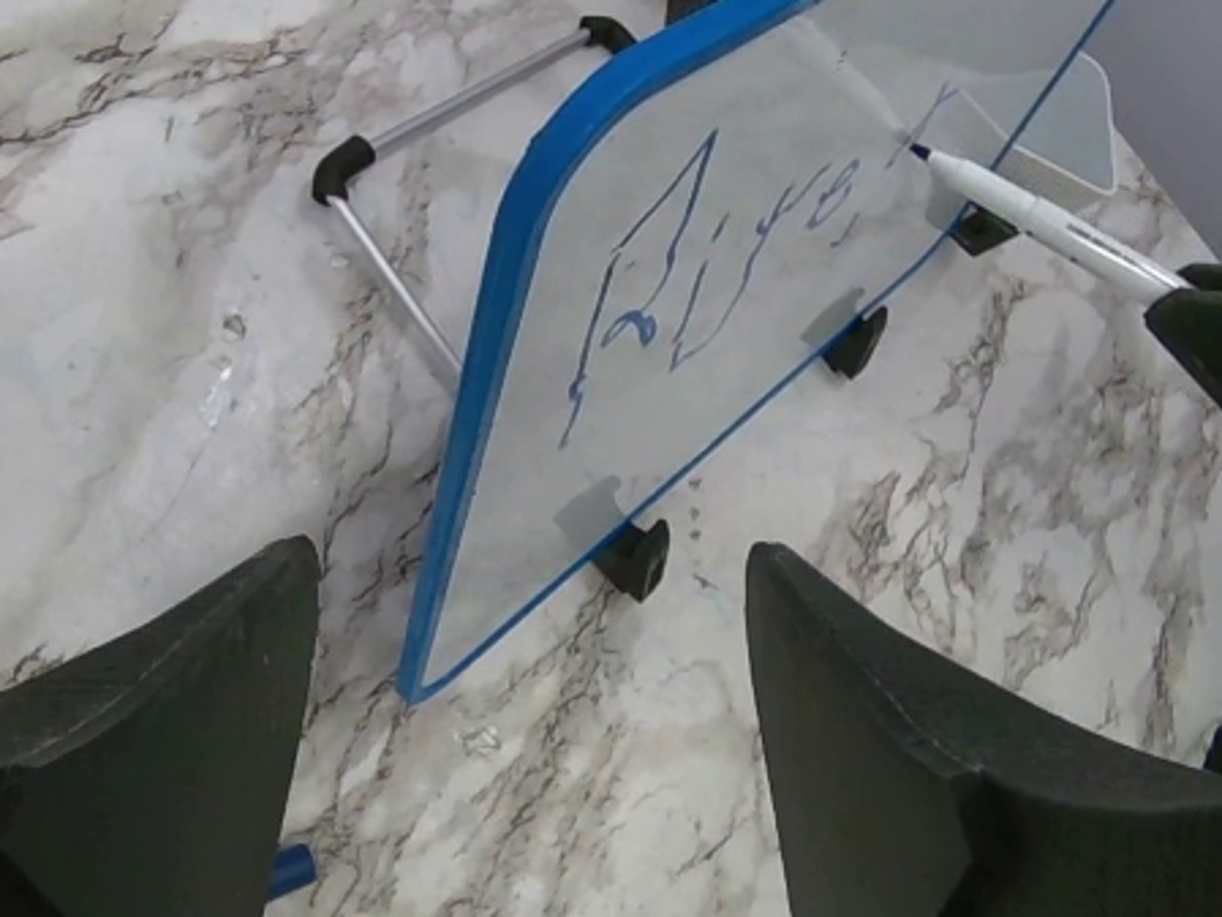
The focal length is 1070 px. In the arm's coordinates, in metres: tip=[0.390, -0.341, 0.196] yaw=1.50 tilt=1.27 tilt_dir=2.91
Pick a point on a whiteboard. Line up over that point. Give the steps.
Whiteboard: pixel (717, 202)
Going straight down, the gripper lands at: (259, 698)
Gap right in the image ≈ 0.033 m
Gap up in the image ≈ 0.069 m
Image right, in the arm's axes = (cos(yaw), sin(yaw)) = (cos(1.50), sin(1.50)) = (0.071, 0.997)
Image up, in the arm's axes = (-sin(yaw), cos(yaw)) = (-0.997, 0.071)
Move = gap right * image right + gap up * image up = 0.033 * (0.071, 0.997) + 0.069 * (-0.997, 0.071) = (-0.066, 0.038) m
Goal = tip + move = (0.390, -0.341) + (-0.066, 0.038) = (0.324, -0.303) m
Distance to move = sqrt((-0.066)^2 + 0.038^2) = 0.076 m
Lined up to begin with (within 0.02 m)? 0.076 >= 0.02, so no
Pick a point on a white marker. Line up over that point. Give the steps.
White marker: pixel (1147, 281)
Going straight down, the gripper lands at: (259, 698)
Gap right in the image ≈ 0.173 m
Gap up in the image ≈ 0.094 m
Image right, in the arm's axes = (cos(yaw), sin(yaw)) = (cos(1.50), sin(1.50)) = (0.071, 0.997)
Image up, in the arm's axes = (-sin(yaw), cos(yaw)) = (-0.997, 0.071)
Move = gap right * image right + gap up * image up = 0.173 * (0.071, 0.997) + 0.094 * (-0.997, 0.071) = (-0.081, 0.179) m
Goal = tip + move = (0.390, -0.341) + (-0.081, 0.179) = (0.309, -0.162) m
Distance to move = sqrt((-0.081)^2 + 0.179^2) = 0.196 m
Lined up to begin with (within 0.02 m)? 0.196 >= 0.02, so no
